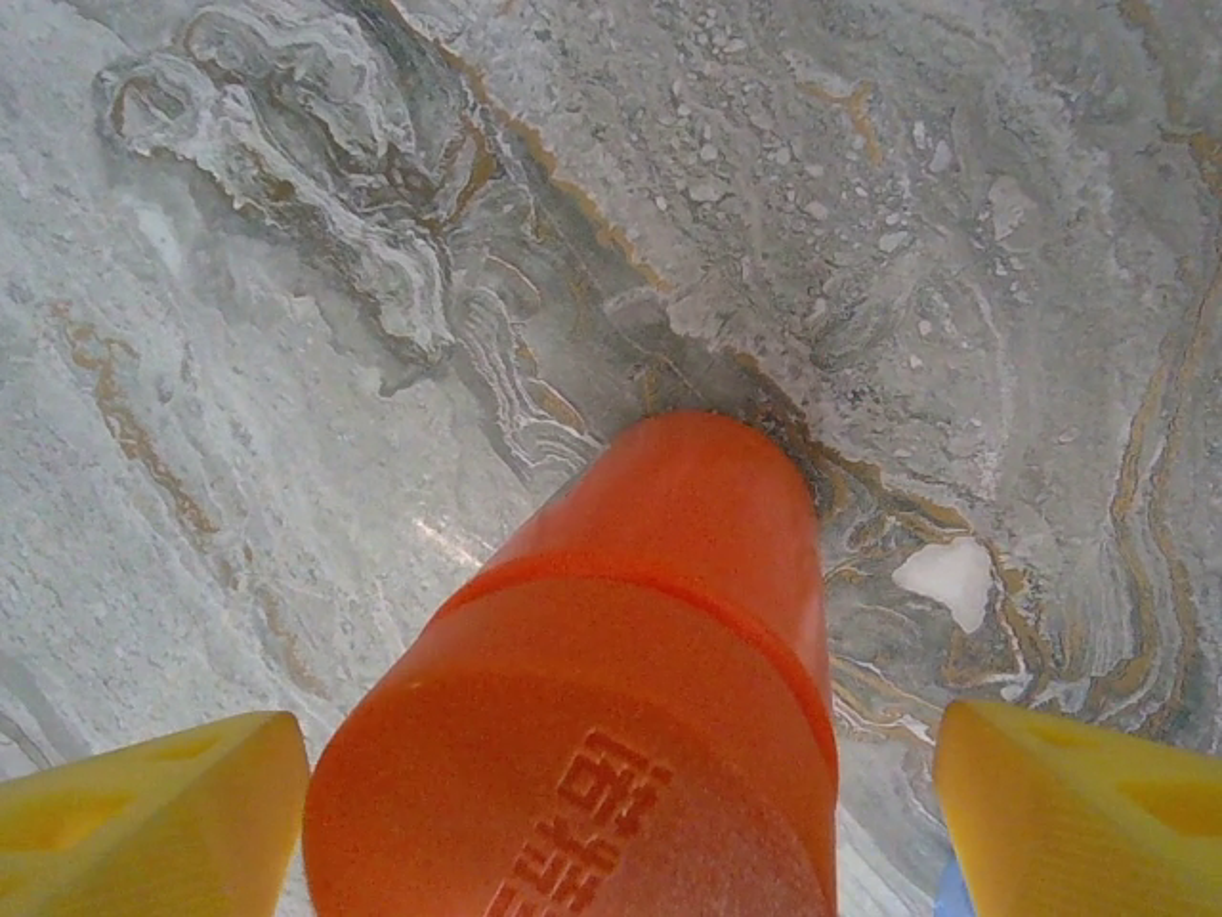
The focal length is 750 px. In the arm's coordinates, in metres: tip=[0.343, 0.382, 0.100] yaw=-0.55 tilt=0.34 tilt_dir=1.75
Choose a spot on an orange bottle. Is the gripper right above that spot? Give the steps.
Orange bottle: pixel (600, 740)
Where the gripper would land: (622, 741)
Gap right in the image: about 0.005 m (measured in the arm's xy plane; from this camera angle, the point appears left of the landing spot)
Gap up in the image: about 0.019 m
Image right, in the arm's axes = (cos(yaw), sin(yaw)) = (cos(-0.55), sin(-0.55)) = (0.853, -0.523)
Image up, in the arm's axes = (-sin(yaw), cos(yaw)) = (0.523, 0.853)
Move = gap right * image right + gap up * image up = 0.005 * (0.853, -0.523) + 0.019 * (0.523, 0.853) = (0.014, 0.014) m
Target = tip + move = (0.343, 0.382) + (0.014, 0.014) = (0.357, 0.396) m
Distance to move = sqrt(0.014^2 + 0.014^2) = 0.01980 m
Lined up (within 0.02 m)? 0.01980 < 0.02, so yes
